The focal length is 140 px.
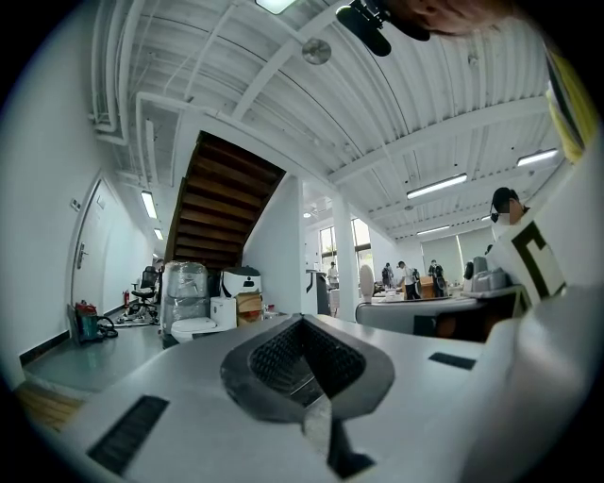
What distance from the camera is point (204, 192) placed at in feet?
6.051

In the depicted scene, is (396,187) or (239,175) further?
(396,187)

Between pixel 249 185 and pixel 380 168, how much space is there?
2.178 metres

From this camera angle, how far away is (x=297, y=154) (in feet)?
5.767

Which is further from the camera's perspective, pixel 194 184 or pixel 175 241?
pixel 175 241

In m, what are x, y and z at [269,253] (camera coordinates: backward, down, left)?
(-2.176, 0.166, 0.505)

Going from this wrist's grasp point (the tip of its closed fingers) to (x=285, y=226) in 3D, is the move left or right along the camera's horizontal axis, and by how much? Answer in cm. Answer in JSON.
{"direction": "left", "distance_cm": 24.3}

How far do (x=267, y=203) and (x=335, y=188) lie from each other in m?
1.198

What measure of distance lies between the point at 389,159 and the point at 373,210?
6.494 feet

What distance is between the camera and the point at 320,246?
4.196 m

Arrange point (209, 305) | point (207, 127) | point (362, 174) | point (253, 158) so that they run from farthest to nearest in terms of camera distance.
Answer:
point (362, 174), point (253, 158), point (209, 305), point (207, 127)

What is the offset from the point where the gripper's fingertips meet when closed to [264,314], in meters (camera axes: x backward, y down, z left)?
(-0.882, 0.492, 0.289)

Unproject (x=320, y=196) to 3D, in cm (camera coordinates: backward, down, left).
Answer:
(-340.5, -113.8, -45.5)

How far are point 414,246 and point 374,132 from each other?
4.667 m

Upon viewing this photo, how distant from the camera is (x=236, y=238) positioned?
2.638 meters

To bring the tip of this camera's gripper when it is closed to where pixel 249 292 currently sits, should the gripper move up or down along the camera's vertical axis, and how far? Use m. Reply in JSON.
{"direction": "down", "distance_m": 0.593}

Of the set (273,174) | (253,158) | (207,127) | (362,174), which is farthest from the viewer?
(362,174)

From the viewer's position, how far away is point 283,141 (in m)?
1.598

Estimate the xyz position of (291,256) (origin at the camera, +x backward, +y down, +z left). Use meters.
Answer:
(-1.839, 0.176, 0.141)

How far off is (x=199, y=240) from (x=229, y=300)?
5.184 feet

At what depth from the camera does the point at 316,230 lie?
4.204 meters

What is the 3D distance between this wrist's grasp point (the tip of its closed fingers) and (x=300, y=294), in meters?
1.632

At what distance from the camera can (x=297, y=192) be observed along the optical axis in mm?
1972

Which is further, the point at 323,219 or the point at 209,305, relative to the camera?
the point at 323,219

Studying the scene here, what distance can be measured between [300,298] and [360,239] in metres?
3.540

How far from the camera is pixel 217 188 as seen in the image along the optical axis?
6.049 ft

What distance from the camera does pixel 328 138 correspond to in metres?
1.640
